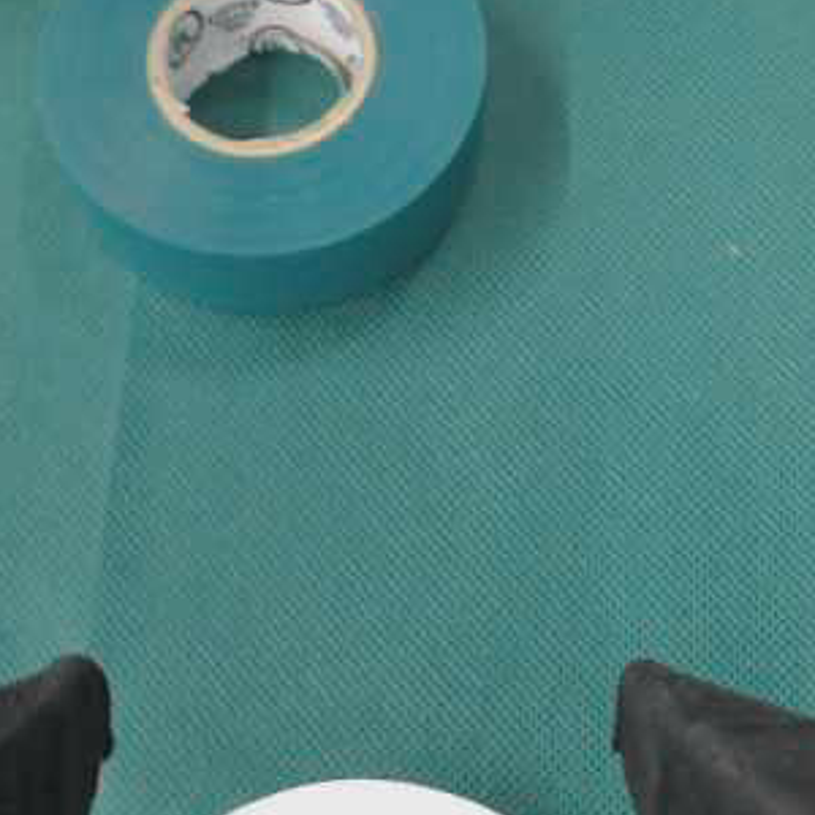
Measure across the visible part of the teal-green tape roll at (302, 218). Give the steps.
Real size ≈ 6.7 cm
Edges: (50, 139), (474, 139)
Size in pixels = 474 − 50 = 424 px
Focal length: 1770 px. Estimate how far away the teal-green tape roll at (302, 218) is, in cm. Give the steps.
Depth = focal length × real size ÷ size in pixels = 1770 × 6.7 ÷ 424 = 28.0 cm
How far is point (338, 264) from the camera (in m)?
0.276
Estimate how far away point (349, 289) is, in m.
0.283
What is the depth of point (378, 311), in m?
0.286
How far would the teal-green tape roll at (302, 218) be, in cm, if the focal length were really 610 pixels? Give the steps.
Depth = focal length × real size ÷ size in pixels = 610 × 6.7 ÷ 424 = 9.6 cm
